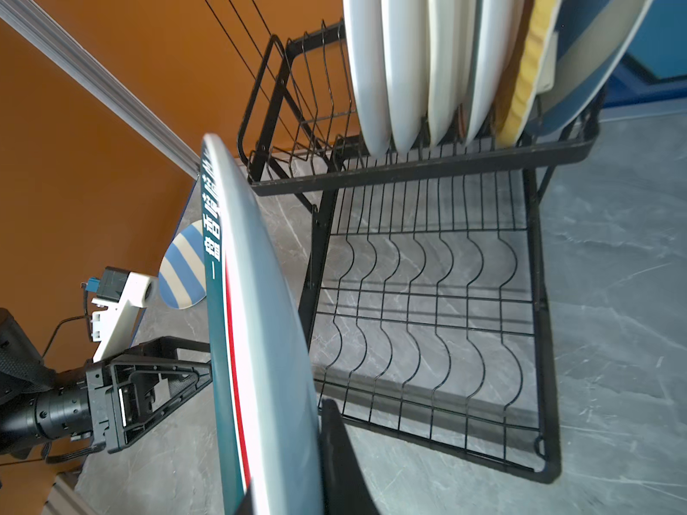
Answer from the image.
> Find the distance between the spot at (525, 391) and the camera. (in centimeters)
About 36.1 centimeters from the camera.
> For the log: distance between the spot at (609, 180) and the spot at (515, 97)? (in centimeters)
Just about 34.8 centimeters.
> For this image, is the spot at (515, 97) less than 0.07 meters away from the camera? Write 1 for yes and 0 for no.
0
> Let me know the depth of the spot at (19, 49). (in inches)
About 17.7 inches.
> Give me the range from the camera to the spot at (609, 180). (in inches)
16.5 inches or so.
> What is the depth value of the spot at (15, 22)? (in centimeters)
It's roughly 43.8 centimeters from the lens.
